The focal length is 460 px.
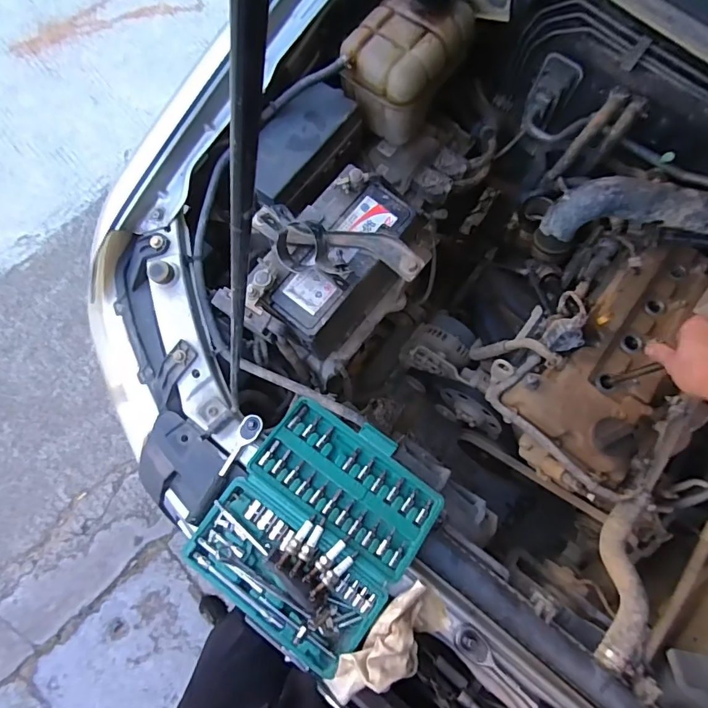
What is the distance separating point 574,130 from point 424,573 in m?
0.765

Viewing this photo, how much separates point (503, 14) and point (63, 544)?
181.2 cm

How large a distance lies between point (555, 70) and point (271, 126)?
524 mm

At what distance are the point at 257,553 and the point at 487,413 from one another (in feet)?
1.674

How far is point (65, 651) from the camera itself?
4.637 ft

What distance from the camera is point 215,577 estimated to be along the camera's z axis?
56.3 cm

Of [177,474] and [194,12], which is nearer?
[177,474]

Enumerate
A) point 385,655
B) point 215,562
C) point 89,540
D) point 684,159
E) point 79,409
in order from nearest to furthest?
point 385,655, point 215,562, point 684,159, point 89,540, point 79,409

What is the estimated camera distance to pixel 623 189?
0.663 metres

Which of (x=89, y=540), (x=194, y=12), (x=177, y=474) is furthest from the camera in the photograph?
(x=194, y=12)

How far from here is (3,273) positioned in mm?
1786

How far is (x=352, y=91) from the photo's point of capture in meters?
0.733

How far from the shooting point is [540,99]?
2.702 ft

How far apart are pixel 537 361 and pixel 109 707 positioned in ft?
5.221

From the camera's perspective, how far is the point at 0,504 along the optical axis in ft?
5.055

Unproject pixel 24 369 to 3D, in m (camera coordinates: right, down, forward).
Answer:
(-1.199, 0.057, 1.665)

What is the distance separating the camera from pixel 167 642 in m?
1.423

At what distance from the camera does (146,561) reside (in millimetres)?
1475

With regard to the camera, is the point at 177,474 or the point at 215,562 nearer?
the point at 215,562

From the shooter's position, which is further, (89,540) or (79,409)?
(79,409)

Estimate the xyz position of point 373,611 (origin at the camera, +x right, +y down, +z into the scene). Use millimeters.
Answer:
(23, 306, 542)

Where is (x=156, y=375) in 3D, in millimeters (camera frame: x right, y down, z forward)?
(-272, 29, 631)

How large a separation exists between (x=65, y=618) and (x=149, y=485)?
1201mm
